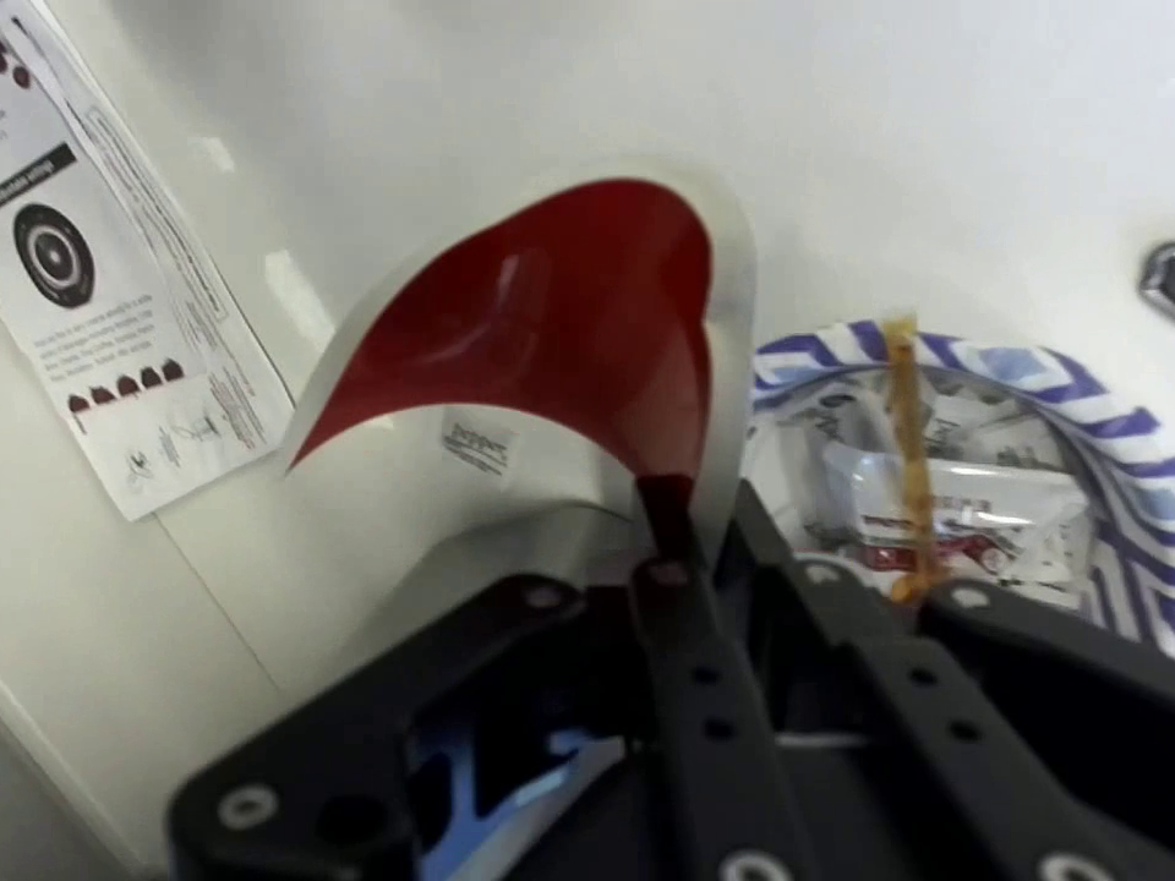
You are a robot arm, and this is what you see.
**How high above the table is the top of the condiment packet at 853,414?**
roughly 31 mm

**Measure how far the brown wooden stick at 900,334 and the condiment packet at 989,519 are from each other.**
roughly 58 mm

